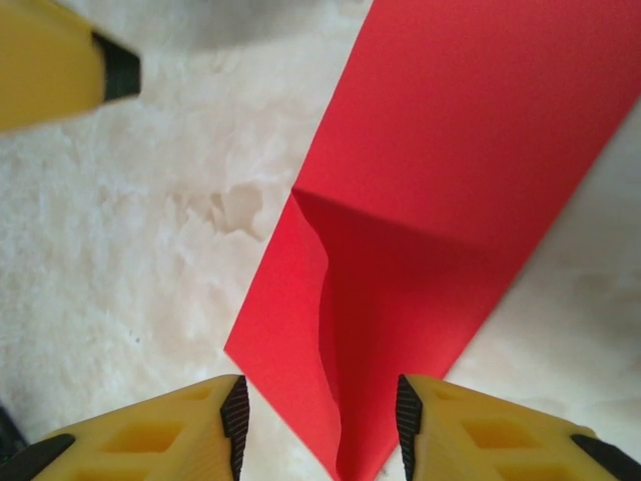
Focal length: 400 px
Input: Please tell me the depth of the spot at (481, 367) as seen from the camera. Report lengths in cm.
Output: It's 13.0 cm away.
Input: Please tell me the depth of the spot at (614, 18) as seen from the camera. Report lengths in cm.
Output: It's 10.8 cm away.
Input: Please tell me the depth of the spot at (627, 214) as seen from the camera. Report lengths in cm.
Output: It's 10.7 cm away.
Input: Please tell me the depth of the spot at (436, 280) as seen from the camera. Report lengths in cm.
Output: It's 13.9 cm away.
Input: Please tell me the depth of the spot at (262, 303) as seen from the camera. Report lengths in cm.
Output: It's 19.1 cm away.
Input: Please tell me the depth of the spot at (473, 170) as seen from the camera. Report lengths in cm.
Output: It's 13.1 cm away.
